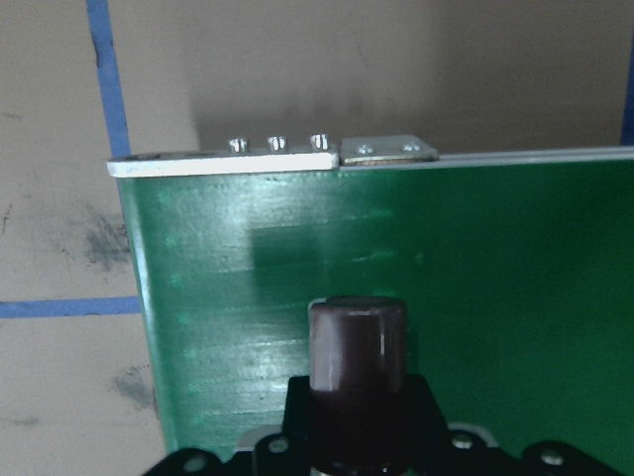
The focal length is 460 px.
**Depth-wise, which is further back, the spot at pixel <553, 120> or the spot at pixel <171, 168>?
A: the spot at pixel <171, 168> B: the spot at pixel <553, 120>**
B

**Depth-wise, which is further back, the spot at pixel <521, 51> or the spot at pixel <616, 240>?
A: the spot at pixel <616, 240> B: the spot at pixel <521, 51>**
B

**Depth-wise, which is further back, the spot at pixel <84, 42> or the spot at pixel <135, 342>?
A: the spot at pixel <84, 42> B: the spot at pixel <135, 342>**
B

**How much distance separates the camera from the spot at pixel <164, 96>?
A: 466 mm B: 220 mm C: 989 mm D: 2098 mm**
B

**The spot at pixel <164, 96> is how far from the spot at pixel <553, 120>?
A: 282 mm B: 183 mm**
B

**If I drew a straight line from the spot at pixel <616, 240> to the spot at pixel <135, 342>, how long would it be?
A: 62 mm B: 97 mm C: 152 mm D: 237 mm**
D

